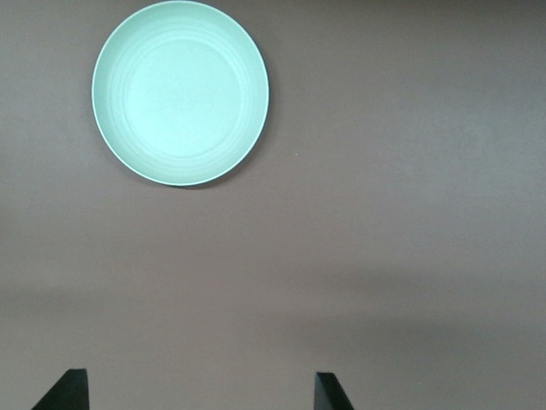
How far left or right, up or down, and forward or back must the fingertips move to reach the green plate at (x=181, y=92), in cm?
5.0 centimeters to the left, 21.4 centimeters up and 37.2 centimeters forward.
